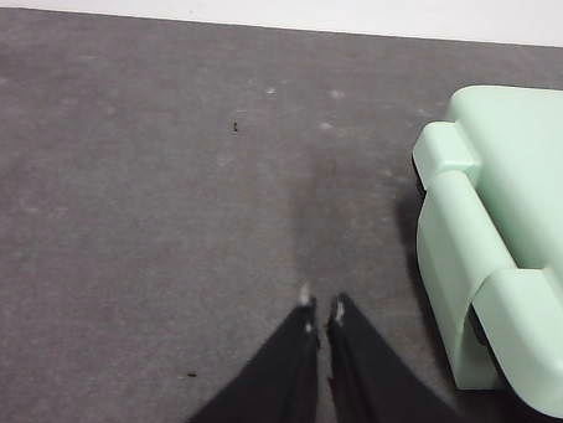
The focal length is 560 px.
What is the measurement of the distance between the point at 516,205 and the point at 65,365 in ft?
0.695

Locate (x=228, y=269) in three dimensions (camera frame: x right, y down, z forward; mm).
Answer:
(-29, 32, 321)

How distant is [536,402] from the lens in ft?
0.585

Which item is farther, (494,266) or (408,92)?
(408,92)

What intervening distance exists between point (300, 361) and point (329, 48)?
586 millimetres

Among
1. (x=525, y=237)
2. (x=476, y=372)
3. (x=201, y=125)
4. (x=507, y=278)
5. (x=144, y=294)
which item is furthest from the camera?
(x=201, y=125)

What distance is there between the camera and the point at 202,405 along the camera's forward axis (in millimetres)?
252

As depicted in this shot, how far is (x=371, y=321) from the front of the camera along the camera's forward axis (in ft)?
0.959

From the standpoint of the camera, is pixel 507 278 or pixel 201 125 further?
pixel 201 125

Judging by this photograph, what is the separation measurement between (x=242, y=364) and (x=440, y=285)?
0.326 feet

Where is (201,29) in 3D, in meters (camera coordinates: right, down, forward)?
(-0.094, -0.215, 0.663)

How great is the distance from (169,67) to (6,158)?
7.97 inches

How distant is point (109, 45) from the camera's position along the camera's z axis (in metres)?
0.598

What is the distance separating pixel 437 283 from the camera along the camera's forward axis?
10.47 inches

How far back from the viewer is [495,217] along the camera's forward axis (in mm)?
251

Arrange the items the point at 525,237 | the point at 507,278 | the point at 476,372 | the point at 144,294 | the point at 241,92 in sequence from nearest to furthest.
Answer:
the point at 507,278
the point at 525,237
the point at 476,372
the point at 144,294
the point at 241,92

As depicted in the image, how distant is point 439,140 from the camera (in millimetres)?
291

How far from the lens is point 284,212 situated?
0.367m

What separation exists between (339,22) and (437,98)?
214 millimetres

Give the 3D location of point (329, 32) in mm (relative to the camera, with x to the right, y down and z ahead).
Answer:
(59, -222, 687)

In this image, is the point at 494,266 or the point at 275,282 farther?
the point at 275,282

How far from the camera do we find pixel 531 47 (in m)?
0.687
